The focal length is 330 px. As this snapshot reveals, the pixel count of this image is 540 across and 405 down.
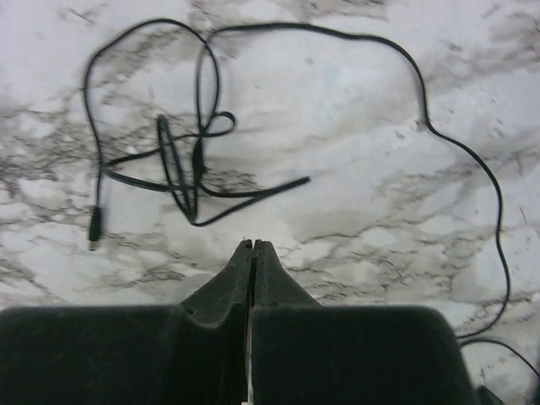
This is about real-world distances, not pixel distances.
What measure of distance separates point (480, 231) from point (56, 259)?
12.08 inches

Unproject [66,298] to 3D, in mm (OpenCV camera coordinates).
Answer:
(-169, 77, 268)

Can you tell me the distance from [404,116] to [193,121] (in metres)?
0.13

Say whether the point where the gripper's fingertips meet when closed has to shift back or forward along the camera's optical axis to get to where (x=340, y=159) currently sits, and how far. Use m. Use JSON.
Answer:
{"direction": "forward", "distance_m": 0.057}

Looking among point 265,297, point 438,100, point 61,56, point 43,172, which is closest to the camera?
point 265,297

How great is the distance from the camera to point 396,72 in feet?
0.62

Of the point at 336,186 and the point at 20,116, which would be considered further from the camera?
the point at 20,116

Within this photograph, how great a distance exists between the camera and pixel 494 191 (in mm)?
196

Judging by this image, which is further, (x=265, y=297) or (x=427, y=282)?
(x=427, y=282)

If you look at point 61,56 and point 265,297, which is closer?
point 265,297

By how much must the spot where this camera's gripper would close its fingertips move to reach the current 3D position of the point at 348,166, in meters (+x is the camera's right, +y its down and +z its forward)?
(0.053, -0.043, 0.057)

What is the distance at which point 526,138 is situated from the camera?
7.34 inches

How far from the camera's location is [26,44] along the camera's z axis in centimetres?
21.8

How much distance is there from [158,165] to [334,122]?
0.396 feet

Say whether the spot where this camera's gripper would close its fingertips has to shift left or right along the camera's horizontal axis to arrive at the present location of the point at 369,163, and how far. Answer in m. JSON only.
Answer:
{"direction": "right", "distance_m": 0.065}

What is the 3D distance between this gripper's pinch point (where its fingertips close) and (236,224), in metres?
0.08

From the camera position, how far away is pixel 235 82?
203 millimetres

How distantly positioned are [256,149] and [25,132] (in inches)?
6.68

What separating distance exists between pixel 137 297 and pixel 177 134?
132mm

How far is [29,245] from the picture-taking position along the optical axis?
260 mm

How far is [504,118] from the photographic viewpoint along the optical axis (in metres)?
0.19

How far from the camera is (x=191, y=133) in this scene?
216mm

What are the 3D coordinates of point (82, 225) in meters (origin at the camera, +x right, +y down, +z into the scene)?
(-0.144, 0.016, 0.248)

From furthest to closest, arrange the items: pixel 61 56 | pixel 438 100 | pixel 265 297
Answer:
pixel 61 56
pixel 438 100
pixel 265 297

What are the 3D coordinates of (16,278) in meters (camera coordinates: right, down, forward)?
(-0.213, 0.062, 0.272)

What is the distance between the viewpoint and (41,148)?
236mm

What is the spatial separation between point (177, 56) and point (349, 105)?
11.1cm
